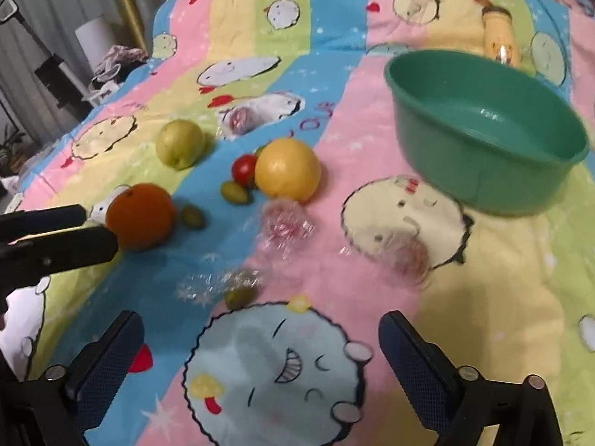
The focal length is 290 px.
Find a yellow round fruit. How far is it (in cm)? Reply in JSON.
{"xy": [287, 167], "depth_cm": 20.9}
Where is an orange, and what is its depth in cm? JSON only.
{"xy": [141, 215], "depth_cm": 21.6}
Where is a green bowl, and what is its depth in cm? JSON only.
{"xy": [477, 142], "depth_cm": 12.8}
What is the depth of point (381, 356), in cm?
13.8
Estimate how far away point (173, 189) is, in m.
0.289
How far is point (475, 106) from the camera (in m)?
0.238
